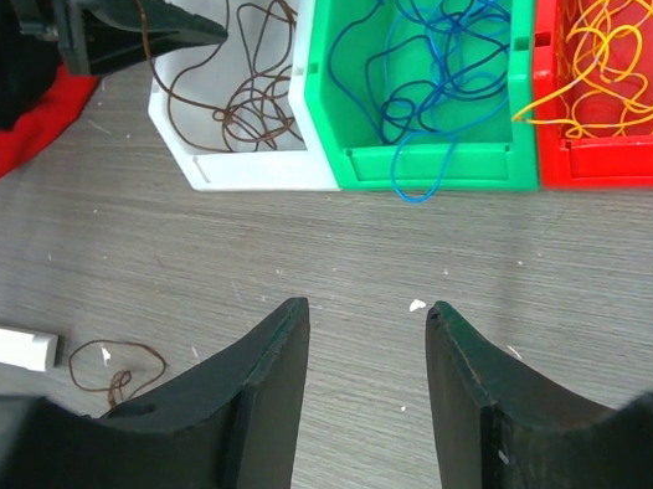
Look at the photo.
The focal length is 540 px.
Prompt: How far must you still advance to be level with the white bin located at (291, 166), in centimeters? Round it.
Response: 17

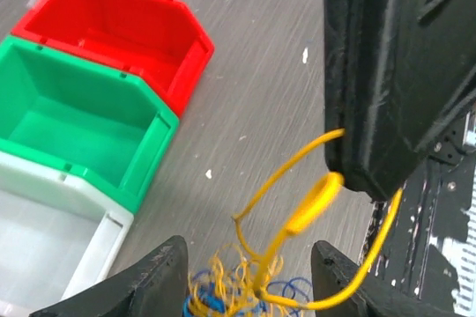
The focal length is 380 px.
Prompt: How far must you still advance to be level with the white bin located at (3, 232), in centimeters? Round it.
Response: 13

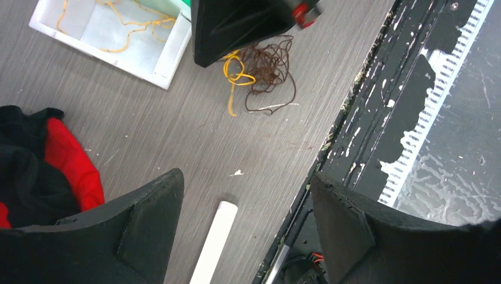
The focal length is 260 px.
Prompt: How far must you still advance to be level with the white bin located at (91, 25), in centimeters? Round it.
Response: 32

